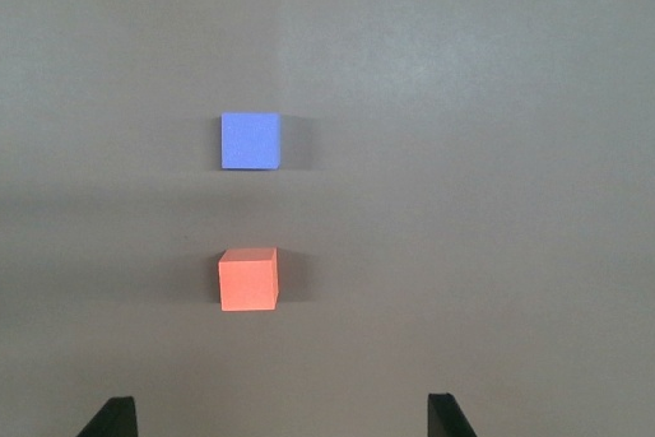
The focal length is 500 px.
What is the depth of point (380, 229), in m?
0.61
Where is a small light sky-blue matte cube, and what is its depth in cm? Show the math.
Pixel: (251, 135)
Edge pixels: (222, 140), (279, 140)
Span in the image = 279 - 222 = 57 px
Physical span: about 6.2 cm
Depth = focal length * physical span / span in the image = 500 * 6.2 / 57 = 54.4 cm
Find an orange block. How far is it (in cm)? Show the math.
Pixel: (249, 272)
Edge pixels: (247, 248), (249, 309)
Span in the image = sqrt((249 - 247)^2 + (309 - 248)^2) = 61 px
Physical span: about 7.4 cm
Depth = focal length * physical span / span in the image = 500 * 7.4 / 61 = 60.7 cm
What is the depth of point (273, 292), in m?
0.57
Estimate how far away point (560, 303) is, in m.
0.63
